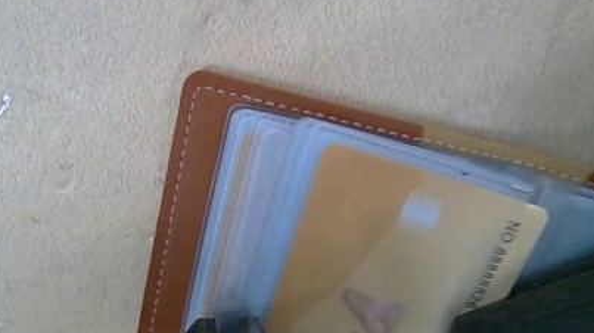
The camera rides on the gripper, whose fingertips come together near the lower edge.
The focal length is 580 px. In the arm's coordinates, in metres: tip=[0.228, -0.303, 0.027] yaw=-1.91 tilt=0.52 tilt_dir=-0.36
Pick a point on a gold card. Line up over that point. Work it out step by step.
Gold card: at (403, 246)
Spot straight below the gripper: (227, 307)
Error right in the picture ~ 0.044 m
Error up in the picture ~ 0.022 m
Picture right, in the arm's axes = (cos(yaw), sin(yaw)) = (cos(-1.91), sin(-1.91)) = (-0.333, -0.943)
Picture up, in the arm's axes = (-sin(yaw), cos(yaw)) = (0.943, -0.333)
Move = error right * picture right + error up * picture up = 0.044 * (-0.333, -0.943) + 0.022 * (0.943, -0.333) = (0.006, -0.049) m
Target = tip + move = (0.228, -0.303) + (0.006, -0.049) = (0.234, -0.352) m
Distance to move = sqrt(0.006**2 + (-0.049)**2) = 0.049 m
Already lined up (within 0.02 m)? 0.049 >= 0.02, so no
